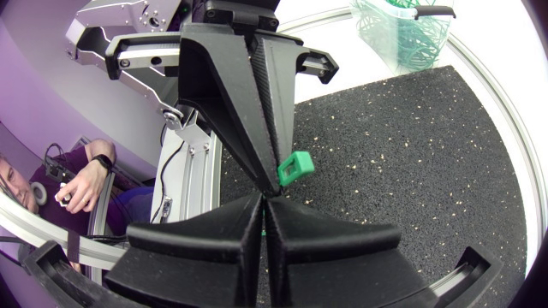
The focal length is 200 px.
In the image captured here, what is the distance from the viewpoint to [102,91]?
3.163 feet

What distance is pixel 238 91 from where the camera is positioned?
0.255ft

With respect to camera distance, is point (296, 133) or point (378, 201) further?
point (296, 133)

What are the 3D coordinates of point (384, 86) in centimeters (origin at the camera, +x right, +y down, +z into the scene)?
(23.8, -11.6, 32.9)

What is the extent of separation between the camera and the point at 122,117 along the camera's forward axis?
1.14m

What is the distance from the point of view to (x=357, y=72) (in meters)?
0.39

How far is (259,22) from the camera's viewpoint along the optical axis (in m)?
0.10

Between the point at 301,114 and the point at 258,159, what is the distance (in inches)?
12.40

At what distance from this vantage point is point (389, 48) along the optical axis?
310mm

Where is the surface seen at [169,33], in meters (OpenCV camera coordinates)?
(-0.057, -0.066, 0.092)

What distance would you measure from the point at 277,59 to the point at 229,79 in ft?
0.10

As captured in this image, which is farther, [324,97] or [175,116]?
[324,97]

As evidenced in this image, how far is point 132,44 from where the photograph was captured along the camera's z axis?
0.08m

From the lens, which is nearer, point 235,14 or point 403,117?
point 235,14

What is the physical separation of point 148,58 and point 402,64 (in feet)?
1.41

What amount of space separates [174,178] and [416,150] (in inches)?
20.13

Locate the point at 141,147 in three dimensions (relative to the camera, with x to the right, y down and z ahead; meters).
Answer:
(-0.959, 0.025, 1.286)

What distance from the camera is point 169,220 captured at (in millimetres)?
377

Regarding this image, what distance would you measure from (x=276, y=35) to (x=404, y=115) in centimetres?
29.7

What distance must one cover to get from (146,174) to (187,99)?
1687 mm

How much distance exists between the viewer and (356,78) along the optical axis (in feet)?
1.25

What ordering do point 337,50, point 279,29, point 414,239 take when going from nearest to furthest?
1. point 414,239
2. point 337,50
3. point 279,29

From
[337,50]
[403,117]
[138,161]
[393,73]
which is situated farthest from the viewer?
[138,161]
